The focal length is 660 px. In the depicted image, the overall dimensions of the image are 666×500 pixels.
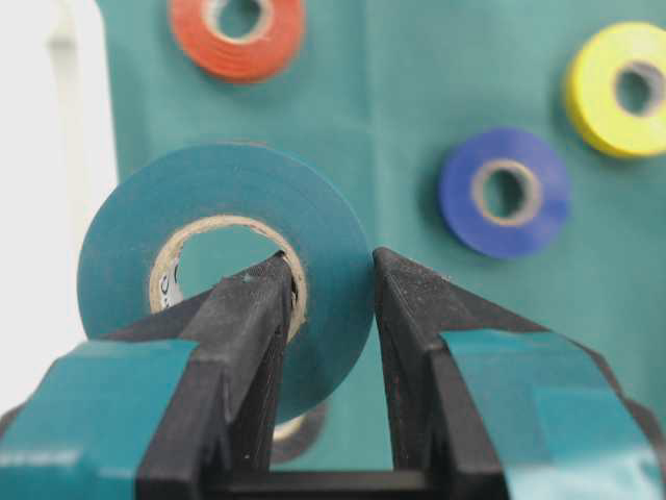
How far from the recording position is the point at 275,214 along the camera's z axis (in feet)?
0.43

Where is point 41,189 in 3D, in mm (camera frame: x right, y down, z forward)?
(-169, -34, 394)

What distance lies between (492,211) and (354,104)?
4.20 inches

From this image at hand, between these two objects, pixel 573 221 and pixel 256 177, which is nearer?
pixel 256 177

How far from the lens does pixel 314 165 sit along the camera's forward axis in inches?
15.82

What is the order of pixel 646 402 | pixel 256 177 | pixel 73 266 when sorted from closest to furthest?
1. pixel 646 402
2. pixel 256 177
3. pixel 73 266

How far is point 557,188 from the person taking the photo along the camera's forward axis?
387 mm

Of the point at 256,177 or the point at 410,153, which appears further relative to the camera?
the point at 410,153

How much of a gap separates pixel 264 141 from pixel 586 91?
19.3 cm

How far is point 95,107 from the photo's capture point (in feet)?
1.17

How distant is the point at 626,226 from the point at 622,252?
0.02m

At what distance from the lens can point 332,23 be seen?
403mm

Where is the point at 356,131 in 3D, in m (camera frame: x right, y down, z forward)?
(0.020, -0.069, 0.403)

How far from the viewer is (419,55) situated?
40.5 centimetres

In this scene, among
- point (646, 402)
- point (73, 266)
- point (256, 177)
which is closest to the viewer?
point (646, 402)

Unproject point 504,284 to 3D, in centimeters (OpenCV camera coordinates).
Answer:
(3.6, 0.8, 13.2)

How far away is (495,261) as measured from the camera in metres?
0.40

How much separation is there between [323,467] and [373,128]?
0.21m

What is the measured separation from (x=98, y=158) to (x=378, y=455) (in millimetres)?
237

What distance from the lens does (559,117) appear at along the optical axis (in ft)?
1.34

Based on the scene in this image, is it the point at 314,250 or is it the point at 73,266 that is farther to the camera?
the point at 73,266

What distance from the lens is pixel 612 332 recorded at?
104mm

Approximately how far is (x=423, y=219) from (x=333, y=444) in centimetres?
14.6
